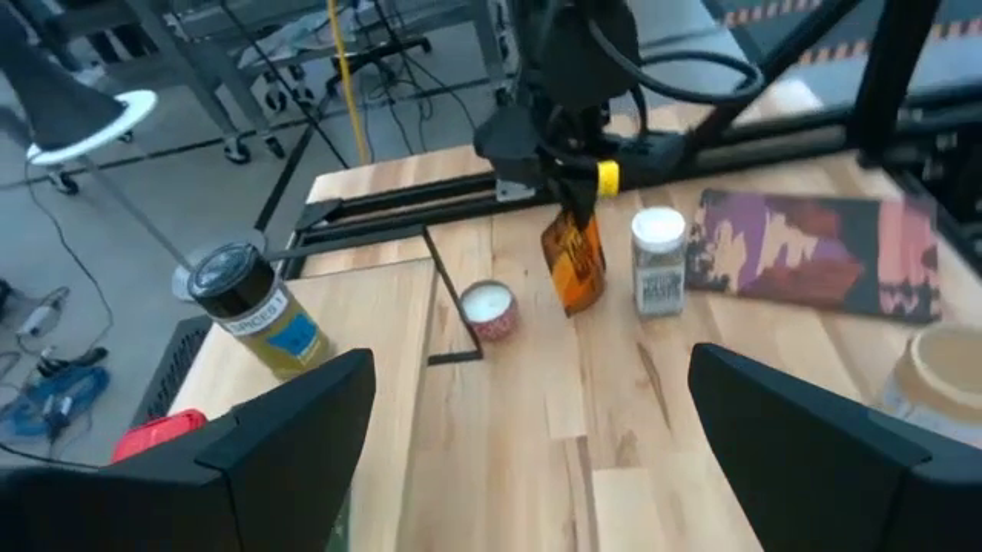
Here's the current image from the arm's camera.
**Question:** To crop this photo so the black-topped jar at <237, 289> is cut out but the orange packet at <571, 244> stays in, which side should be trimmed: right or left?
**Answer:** Left

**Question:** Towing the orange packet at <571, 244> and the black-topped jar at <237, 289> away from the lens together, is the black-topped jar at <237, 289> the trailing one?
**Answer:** Yes

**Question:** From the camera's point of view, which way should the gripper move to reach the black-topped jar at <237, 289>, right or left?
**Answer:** Left

